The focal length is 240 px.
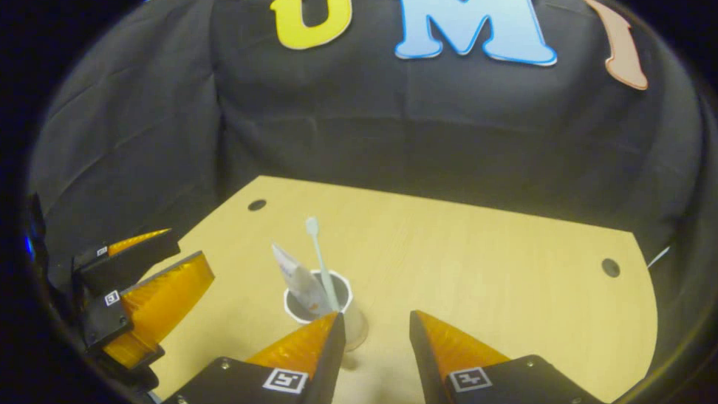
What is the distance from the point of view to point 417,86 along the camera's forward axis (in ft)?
1.449

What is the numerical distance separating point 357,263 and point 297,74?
1.883ft

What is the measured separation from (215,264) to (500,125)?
0.690 meters

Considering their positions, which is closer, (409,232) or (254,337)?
(254,337)

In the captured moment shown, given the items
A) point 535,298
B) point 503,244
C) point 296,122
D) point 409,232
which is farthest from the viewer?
point 296,122

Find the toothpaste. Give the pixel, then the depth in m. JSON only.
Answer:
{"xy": [298, 282], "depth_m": 0.221}

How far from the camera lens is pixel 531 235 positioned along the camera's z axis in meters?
0.373

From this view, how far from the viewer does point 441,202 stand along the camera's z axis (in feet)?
1.725

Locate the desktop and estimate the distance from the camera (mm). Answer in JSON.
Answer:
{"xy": [498, 274], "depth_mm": 323}

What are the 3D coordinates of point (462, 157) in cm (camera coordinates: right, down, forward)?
(22.7, -11.4, 48.5)

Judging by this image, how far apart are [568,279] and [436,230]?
281 millimetres

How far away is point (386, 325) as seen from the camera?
0.292m

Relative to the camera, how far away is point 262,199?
648 mm

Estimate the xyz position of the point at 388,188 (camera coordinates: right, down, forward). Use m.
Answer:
(0.077, -0.040, 0.628)

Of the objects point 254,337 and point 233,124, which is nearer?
point 254,337

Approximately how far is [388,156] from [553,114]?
15.92 inches

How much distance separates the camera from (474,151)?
18.23 inches

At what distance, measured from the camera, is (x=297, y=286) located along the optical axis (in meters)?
0.226

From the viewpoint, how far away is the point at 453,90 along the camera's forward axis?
1.343ft

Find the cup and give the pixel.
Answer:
[332, 300]
